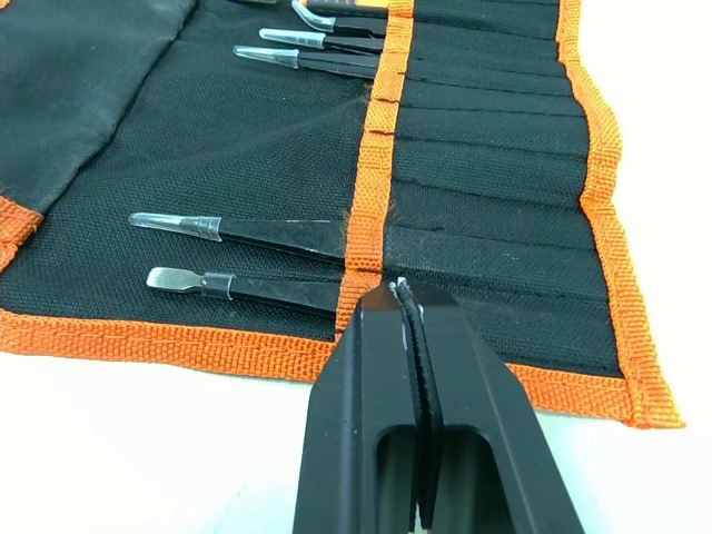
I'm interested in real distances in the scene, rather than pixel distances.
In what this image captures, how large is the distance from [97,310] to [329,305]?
2.14 inches

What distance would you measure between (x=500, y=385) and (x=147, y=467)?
0.072m

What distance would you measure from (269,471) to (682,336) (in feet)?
0.317

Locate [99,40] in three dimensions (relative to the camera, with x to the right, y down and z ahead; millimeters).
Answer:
(-88, -76, 146)

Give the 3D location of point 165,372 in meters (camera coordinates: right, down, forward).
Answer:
(-0.043, 0.024, 0.096)

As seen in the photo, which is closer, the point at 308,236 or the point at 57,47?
the point at 308,236

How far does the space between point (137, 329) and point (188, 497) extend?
3.8cm

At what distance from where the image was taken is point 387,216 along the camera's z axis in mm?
115

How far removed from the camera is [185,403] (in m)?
0.094

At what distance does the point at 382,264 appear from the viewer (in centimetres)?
10.7

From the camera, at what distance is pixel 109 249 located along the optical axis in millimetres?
107

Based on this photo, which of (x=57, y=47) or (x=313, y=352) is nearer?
(x=313, y=352)

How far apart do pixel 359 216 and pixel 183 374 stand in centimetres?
5.6

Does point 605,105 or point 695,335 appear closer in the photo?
point 695,335

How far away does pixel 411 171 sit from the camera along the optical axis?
0.404 ft

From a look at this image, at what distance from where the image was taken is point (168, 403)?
3.69 inches

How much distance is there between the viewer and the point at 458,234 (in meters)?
0.115

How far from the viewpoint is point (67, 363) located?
0.096 m

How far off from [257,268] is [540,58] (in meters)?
0.129

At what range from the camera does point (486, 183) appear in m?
0.121

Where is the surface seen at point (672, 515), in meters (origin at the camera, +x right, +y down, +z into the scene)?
(0.063, 0.050, 0.086)
